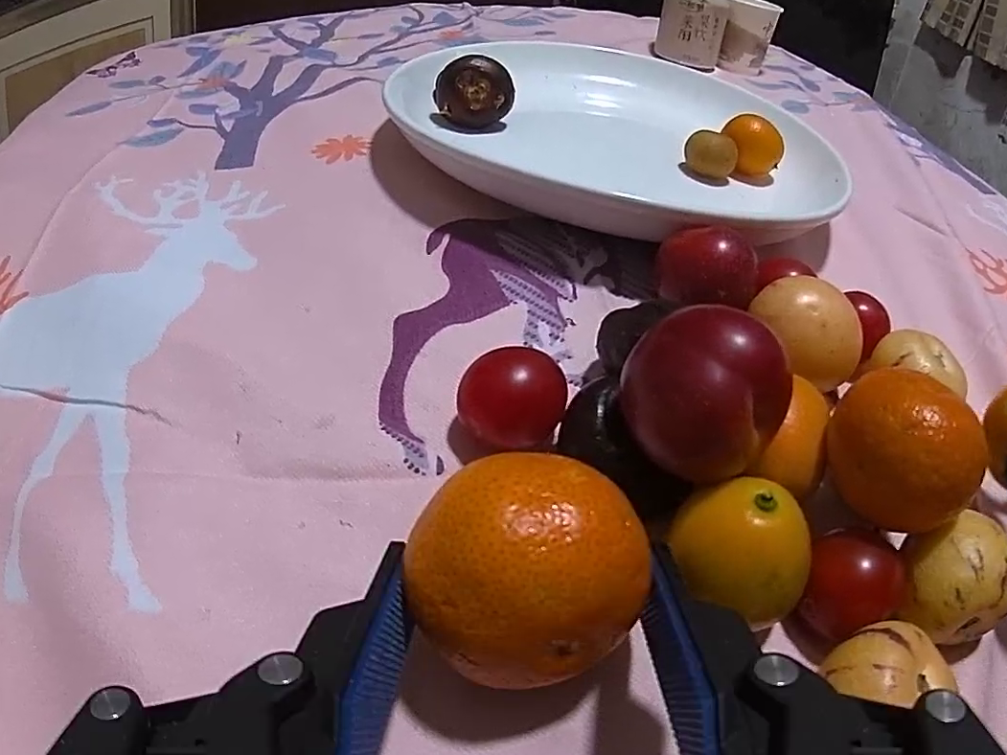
grip width for the large orange at (x=526, y=570):
4 cm.
est. distance the large orange at (x=526, y=570) to the white oval plate at (x=595, y=129):
31 cm.
farther of the paper cup at (x=750, y=21) and the large orange at (x=526, y=570):
The paper cup.
